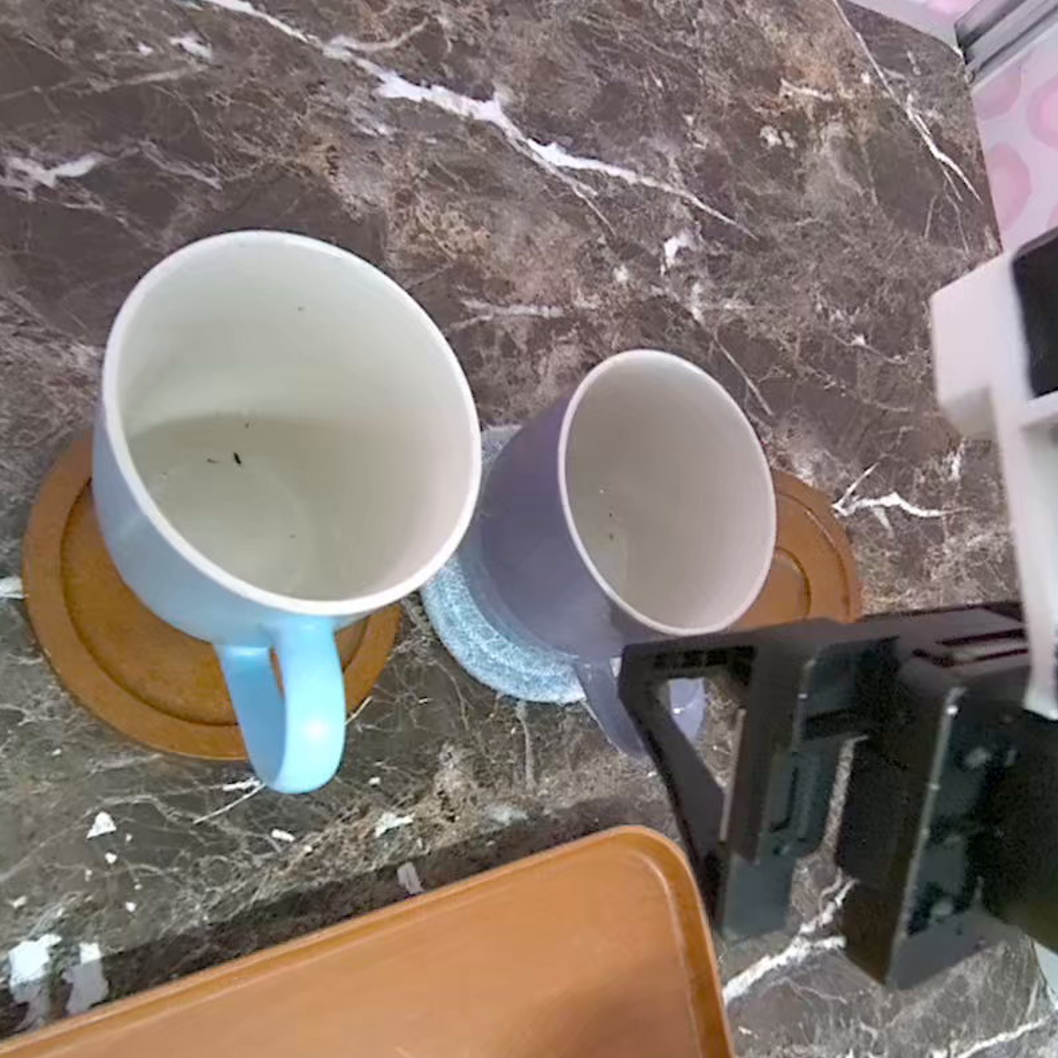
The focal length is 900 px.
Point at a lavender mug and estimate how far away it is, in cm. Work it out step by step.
Location: (572, 584)
Edge pixels: (533, 641), (748, 425)
Size in pixels = sqrt((748 - 533)^2 + (641 - 425)^2) = 305 px
Real size ≈ 10.2 cm
Depth = focal length * real size / size in pixels = 900 * 10.2 / 305 = 30.1 cm
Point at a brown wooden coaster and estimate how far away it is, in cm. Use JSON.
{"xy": [134, 669], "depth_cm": 26.7}
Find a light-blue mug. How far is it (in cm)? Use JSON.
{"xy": [286, 423], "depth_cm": 27.7}
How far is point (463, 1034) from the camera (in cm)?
31.5
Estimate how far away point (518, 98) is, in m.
0.39
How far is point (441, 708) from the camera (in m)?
0.33
